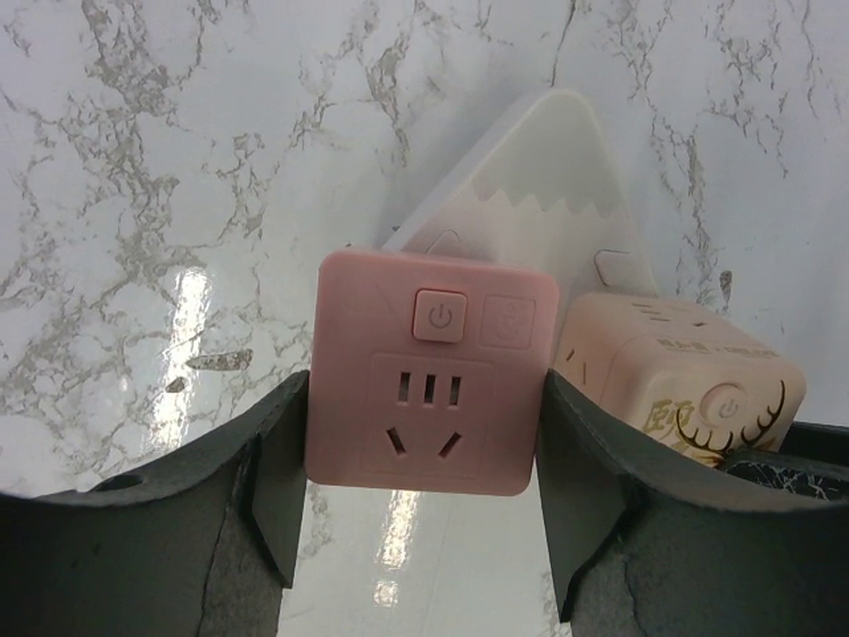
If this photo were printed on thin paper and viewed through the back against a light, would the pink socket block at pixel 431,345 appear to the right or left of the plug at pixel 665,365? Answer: right
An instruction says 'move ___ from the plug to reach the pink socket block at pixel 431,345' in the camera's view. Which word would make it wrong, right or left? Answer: right
